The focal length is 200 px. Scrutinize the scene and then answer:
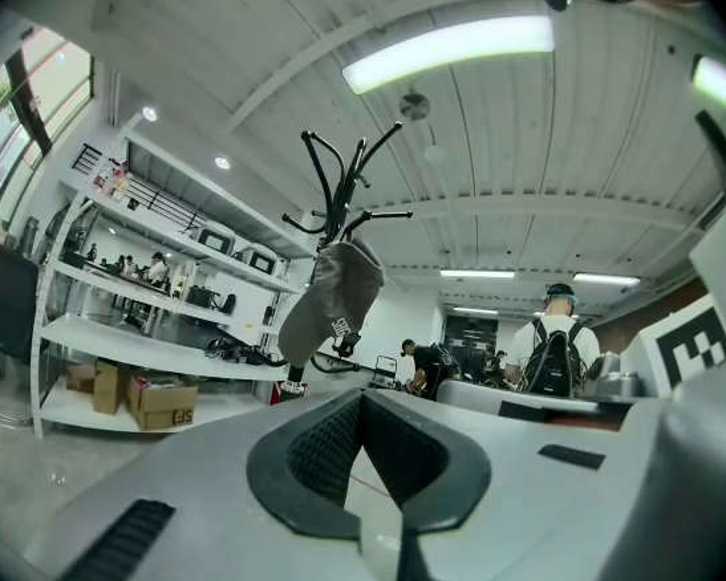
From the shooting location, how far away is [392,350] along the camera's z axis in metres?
4.66

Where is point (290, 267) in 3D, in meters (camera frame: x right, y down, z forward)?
(-0.849, -0.274, 2.233)

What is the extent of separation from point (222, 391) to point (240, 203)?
183.0 cm

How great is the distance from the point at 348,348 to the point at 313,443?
5.07m

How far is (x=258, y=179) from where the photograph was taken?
2.12m

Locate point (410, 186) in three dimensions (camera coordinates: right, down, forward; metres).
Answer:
(0.542, -1.175, 2.086)

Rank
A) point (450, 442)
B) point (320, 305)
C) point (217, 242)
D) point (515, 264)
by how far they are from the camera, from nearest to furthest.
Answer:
1. point (450, 442)
2. point (320, 305)
3. point (217, 242)
4. point (515, 264)

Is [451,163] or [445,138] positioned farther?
[451,163]

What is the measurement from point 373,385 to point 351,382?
0.48 metres

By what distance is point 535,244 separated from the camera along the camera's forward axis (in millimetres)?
2347

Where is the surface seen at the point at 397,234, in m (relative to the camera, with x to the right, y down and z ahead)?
(0.552, -0.902, 3.110)

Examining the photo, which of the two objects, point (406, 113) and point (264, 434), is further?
point (406, 113)

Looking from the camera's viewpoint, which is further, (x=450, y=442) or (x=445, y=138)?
(x=445, y=138)

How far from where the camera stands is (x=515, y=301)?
4.28 metres

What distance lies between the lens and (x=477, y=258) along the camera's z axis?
3.17 metres

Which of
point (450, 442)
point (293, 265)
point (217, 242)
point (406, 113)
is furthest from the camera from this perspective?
point (293, 265)

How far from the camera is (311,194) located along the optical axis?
246.3cm

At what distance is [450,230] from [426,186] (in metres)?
0.88

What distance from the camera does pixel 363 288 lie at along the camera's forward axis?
33.1 centimetres

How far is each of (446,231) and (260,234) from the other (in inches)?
94.13

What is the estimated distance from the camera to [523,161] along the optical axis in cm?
134.4

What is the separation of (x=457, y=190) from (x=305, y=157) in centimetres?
170.1

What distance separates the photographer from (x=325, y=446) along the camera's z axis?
7.1cm
